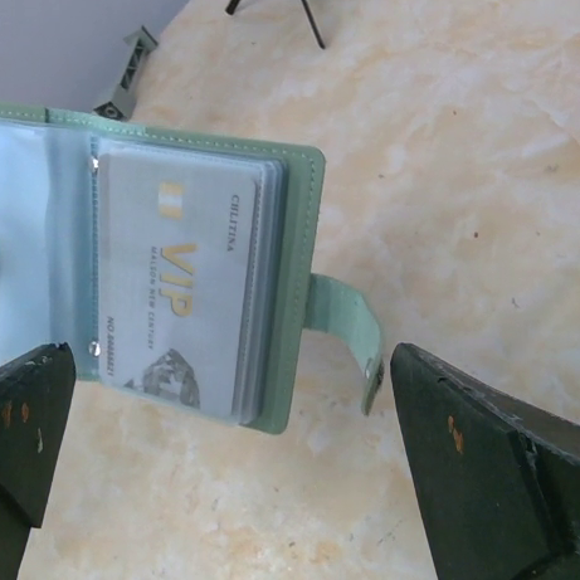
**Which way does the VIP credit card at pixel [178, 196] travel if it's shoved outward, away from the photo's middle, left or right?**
left

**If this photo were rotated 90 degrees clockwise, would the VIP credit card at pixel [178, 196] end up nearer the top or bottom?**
top

